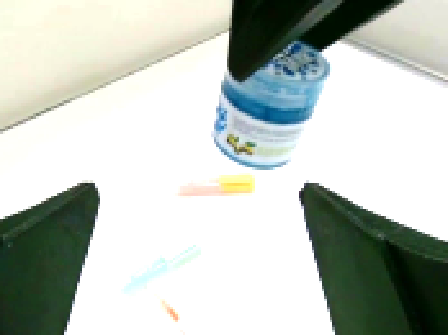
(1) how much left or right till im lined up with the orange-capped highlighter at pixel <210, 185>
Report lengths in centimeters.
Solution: 0.4 cm to the right or so.
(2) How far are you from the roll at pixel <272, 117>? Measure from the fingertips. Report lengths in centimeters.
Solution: approx 7.2 cm
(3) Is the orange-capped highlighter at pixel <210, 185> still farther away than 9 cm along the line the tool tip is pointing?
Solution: Yes.
